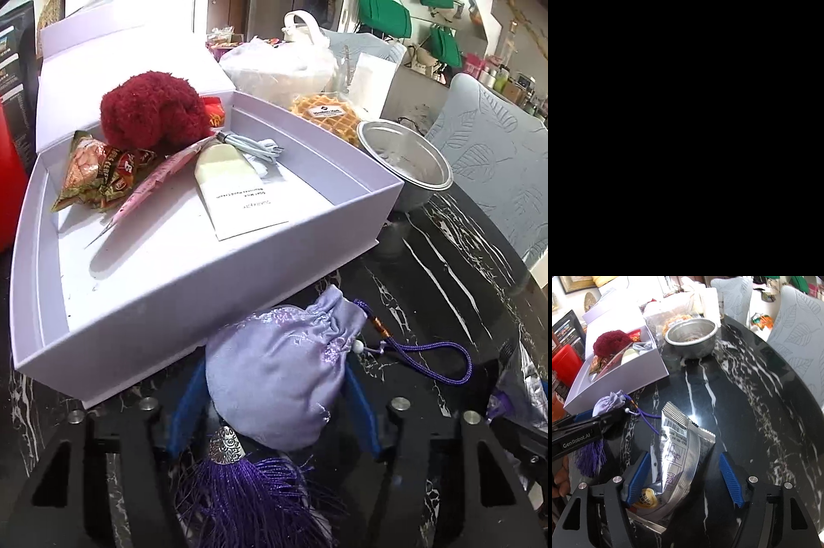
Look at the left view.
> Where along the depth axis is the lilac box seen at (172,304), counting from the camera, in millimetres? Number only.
90
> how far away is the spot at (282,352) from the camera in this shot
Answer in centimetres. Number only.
9.3
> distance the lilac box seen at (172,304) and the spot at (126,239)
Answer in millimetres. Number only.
104
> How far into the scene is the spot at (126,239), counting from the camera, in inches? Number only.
6.4
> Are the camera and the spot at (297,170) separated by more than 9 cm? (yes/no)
Yes.
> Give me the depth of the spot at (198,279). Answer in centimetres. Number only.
9.0
